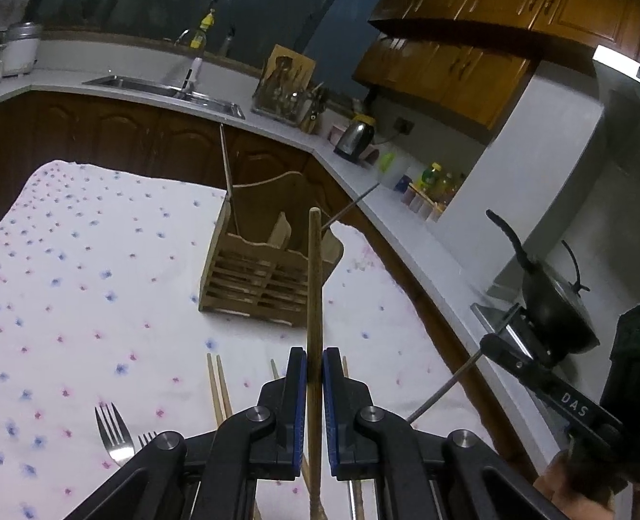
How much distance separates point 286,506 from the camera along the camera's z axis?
20.4 centimetres

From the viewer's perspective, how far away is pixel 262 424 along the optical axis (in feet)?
0.230

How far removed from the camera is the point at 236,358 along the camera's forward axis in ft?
1.065

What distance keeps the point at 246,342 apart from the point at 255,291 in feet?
0.214

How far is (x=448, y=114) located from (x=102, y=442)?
4.934 ft

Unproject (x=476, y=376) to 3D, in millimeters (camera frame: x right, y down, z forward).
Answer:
(326, 234, 515)

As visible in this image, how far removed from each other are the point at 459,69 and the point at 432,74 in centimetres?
16.1

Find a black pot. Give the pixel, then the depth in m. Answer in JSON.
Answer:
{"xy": [550, 307], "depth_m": 0.560}

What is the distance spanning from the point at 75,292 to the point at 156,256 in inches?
5.49

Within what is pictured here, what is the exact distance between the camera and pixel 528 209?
76.8cm

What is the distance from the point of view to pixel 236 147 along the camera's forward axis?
1.244 m

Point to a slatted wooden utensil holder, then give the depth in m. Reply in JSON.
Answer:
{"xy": [270, 270], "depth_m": 0.348}

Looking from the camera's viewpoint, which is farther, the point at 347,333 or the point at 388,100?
the point at 388,100

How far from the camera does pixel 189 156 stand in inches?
46.67

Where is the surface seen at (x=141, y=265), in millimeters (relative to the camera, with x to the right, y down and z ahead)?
(-248, 3, 358)

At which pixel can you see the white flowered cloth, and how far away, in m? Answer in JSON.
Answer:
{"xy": [70, 289], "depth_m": 0.263}

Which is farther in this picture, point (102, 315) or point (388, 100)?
point (388, 100)

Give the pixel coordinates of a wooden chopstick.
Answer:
(313, 289)

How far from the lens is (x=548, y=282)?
56.0cm

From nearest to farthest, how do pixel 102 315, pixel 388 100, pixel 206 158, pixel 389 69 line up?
1. pixel 102 315
2. pixel 206 158
3. pixel 389 69
4. pixel 388 100

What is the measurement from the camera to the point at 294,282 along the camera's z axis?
1.215 feet
